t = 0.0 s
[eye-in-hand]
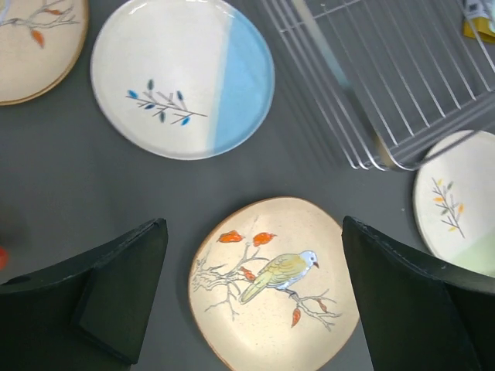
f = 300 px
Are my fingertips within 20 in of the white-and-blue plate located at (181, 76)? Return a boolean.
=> true
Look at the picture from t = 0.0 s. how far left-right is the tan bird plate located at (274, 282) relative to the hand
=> right by 1.0 in
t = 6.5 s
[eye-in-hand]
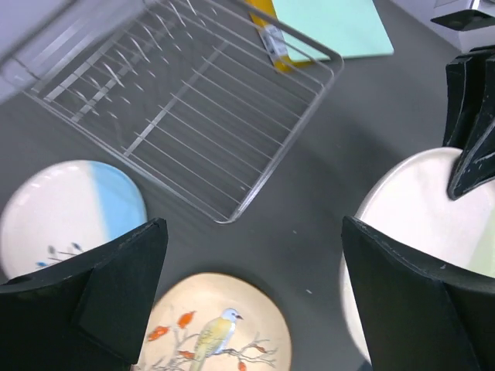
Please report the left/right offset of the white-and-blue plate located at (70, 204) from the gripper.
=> left by 11.0 in
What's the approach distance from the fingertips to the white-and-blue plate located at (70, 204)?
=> 7.5 in
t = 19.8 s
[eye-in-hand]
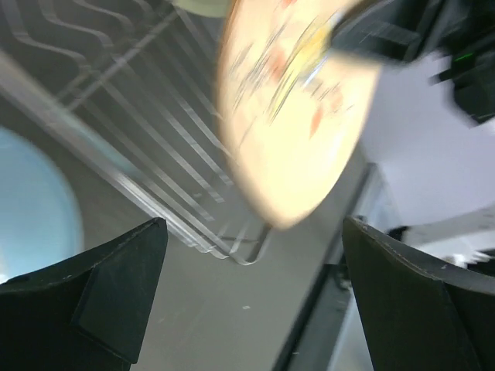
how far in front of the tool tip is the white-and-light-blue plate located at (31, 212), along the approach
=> 2.5 in
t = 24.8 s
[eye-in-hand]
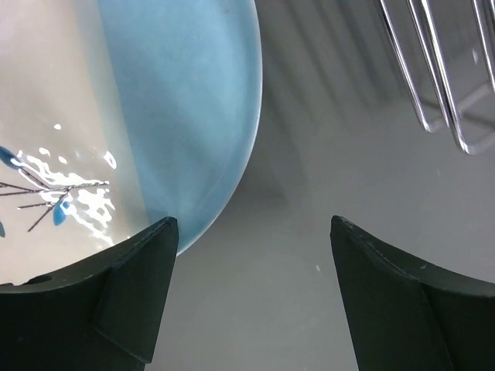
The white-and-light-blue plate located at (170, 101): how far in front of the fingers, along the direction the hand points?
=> 1.2 in
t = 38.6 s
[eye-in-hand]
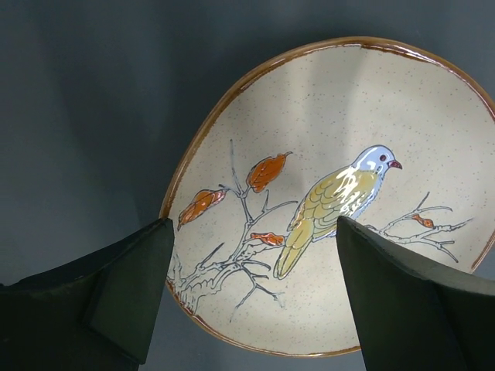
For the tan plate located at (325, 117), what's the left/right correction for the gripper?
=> right by 1.4 in
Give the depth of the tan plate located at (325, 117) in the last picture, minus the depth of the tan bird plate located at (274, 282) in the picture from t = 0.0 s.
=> -8.0 in
